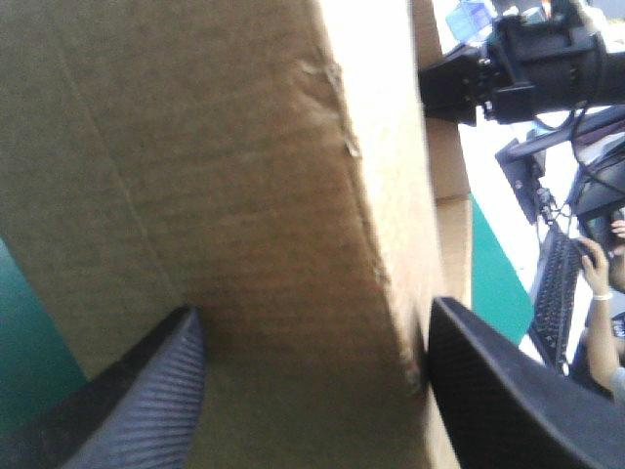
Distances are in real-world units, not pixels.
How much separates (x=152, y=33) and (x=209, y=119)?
0.018m

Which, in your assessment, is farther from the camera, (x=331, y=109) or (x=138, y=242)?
(x=138, y=242)

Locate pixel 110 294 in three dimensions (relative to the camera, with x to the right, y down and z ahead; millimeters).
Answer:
(-50, 22, 124)

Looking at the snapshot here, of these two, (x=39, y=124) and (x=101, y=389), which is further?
(x=39, y=124)

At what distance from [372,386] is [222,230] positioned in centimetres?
4.9

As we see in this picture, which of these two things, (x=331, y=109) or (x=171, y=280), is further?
(x=171, y=280)

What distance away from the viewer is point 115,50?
0.094m

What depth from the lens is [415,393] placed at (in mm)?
110

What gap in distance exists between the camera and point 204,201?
10.3cm

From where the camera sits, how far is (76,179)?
0.363 ft

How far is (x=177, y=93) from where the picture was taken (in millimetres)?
94

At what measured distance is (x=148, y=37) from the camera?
9.1cm

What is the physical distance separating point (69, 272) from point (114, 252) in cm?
1.7

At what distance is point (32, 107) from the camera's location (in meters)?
0.106

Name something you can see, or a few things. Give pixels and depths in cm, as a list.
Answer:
- box [216, 176]: 9.9 cm

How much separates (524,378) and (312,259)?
44mm

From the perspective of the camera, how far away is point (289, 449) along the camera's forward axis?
0.424 ft

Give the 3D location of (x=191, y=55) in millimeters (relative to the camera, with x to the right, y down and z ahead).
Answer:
(-22, -29, 90)
